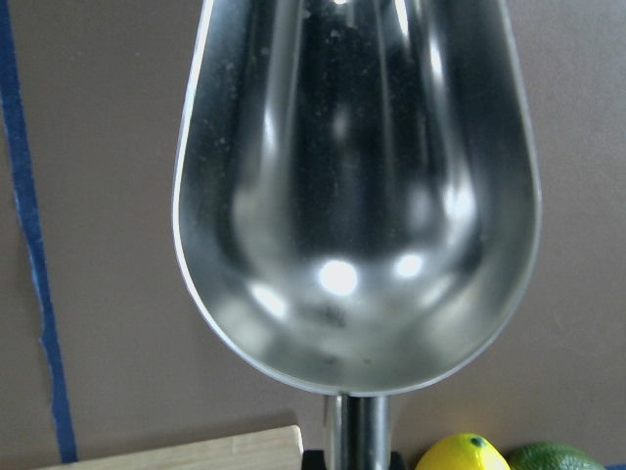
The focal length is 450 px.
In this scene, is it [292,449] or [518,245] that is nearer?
[518,245]

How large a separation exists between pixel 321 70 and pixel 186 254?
0.07 m

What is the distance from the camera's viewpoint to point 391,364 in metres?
0.12

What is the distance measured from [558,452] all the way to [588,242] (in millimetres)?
146

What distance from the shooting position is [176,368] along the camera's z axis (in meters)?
0.26

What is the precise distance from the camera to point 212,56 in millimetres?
140

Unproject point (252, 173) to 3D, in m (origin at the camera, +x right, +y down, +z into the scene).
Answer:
(-0.020, -0.019, 0.145)

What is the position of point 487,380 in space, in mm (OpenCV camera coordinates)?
(115, 97, 299)

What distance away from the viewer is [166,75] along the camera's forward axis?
221 mm

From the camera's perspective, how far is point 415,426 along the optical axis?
0.983 ft

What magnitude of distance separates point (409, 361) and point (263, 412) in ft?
0.60

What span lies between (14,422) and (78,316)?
0.252 ft

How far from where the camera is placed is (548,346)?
0.983 ft

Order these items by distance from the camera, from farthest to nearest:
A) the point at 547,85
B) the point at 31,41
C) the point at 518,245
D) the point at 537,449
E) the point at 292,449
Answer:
the point at 537,449 > the point at 292,449 > the point at 547,85 > the point at 31,41 > the point at 518,245

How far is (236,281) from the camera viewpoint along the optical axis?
0.446 ft

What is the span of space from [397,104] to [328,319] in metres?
0.07

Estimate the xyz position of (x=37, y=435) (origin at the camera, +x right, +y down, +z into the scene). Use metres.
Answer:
(-0.160, 0.117, 0.261)

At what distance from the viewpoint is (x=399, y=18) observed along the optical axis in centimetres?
14.8

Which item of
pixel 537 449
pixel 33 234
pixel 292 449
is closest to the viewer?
pixel 33 234

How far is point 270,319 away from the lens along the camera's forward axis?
13.2 cm

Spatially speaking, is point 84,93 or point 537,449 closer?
point 84,93

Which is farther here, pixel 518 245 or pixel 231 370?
pixel 231 370

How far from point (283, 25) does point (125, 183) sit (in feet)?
0.43
